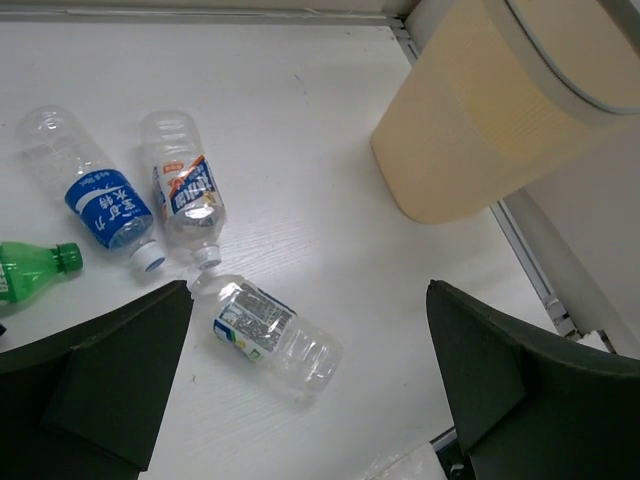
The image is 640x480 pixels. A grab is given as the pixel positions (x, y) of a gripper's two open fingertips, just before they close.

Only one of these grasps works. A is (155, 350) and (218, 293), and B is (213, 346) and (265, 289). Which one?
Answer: B

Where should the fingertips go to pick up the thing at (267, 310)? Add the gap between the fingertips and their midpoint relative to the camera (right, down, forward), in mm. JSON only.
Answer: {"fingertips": [[244, 369], [274, 295]], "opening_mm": 89, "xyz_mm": [-70, 94, 434]}

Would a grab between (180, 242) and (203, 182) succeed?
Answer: No

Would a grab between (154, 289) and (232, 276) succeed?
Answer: No

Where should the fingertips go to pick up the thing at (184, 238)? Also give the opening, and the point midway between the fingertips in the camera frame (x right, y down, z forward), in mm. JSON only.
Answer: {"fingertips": [[146, 196], [220, 183]], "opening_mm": 87, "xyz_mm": [-164, -67, 464]}

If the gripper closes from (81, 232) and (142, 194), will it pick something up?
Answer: Yes

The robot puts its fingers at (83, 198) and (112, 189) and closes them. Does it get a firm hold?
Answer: No

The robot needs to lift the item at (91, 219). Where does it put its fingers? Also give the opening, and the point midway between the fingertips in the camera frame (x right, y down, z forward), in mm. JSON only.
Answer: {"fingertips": [[89, 245], [147, 196]], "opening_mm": 83, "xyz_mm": [-225, -29, 430]}

